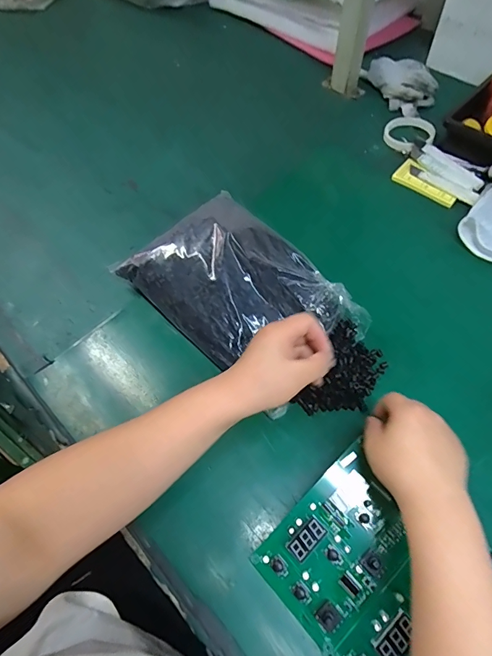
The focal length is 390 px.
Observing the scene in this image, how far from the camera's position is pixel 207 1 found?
1.050 m

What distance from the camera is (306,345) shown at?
15.46 inches

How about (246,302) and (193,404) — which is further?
(246,302)

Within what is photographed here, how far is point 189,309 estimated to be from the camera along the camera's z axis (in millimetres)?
489

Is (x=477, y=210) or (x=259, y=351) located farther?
(x=477, y=210)

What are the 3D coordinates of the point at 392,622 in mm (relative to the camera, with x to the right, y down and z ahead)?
(125, 251, 333)

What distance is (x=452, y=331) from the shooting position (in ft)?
1.825

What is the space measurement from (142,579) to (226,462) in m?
0.184

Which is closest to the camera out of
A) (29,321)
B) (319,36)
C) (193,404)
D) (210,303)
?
(193,404)

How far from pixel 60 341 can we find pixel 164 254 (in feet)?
0.593

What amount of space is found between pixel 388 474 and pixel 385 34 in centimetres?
101.8

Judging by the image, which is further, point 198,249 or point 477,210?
point 477,210

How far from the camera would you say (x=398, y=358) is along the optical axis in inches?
19.45

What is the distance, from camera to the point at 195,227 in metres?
0.522

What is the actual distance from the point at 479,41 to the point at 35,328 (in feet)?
3.290

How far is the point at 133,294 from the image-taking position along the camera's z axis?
0.551 metres

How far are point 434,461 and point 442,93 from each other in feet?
2.548

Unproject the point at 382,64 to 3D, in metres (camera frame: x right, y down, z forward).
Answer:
(0.278, -0.535, 0.794)

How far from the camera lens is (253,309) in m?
0.488

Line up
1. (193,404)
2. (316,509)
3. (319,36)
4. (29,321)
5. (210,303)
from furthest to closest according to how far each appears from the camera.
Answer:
(319,36) → (29,321) → (210,303) → (316,509) → (193,404)

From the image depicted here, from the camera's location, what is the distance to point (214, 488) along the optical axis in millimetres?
423

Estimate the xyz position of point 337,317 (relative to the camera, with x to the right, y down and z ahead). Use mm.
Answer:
(105, -12, 447)

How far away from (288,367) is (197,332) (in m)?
0.179
